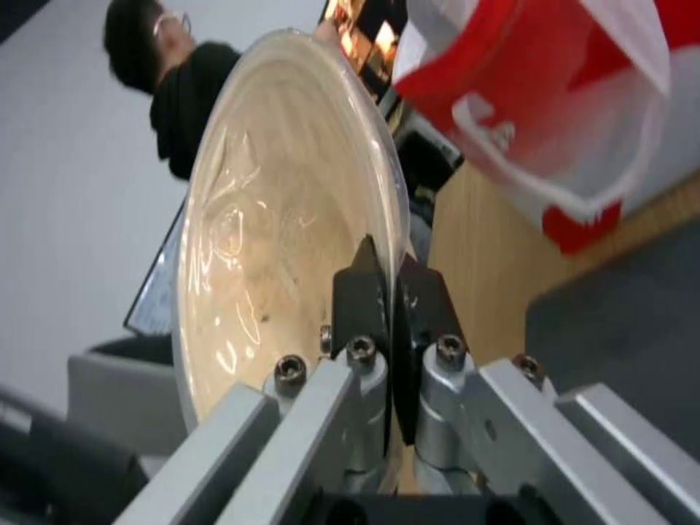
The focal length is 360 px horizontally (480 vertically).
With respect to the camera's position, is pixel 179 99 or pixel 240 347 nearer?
pixel 240 347

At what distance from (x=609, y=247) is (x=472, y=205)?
1.107 feet

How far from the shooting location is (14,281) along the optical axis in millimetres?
2157

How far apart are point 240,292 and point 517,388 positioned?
168mm

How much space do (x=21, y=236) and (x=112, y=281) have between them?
22.70 inches

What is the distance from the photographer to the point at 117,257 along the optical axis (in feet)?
7.816

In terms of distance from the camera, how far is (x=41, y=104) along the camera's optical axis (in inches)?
98.29

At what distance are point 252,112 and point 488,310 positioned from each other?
0.470 metres

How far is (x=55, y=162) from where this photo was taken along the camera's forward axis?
2420mm

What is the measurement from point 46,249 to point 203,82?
215.8 cm

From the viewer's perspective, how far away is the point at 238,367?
0.197m

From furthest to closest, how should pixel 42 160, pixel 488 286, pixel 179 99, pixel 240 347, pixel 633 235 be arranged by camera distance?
pixel 42 160, pixel 179 99, pixel 488 286, pixel 633 235, pixel 240 347

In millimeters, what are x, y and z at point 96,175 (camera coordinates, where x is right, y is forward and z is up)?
(-1797, 2487, 480)

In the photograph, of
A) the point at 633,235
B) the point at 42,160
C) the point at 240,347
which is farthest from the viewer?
the point at 42,160

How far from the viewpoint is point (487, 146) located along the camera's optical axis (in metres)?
0.310

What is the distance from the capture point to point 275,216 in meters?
0.210

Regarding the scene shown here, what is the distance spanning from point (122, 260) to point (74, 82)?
1.160 meters

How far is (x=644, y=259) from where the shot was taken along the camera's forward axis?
0.358 meters

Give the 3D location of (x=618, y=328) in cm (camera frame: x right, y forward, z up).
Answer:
(27.9, 36.2, -4.9)

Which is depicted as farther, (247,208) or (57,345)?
(57,345)

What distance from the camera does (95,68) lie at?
2.700 m

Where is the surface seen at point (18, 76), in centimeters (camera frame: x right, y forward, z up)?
(-236.8, 250.6, 101.3)

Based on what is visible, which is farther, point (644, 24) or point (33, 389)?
point (33, 389)
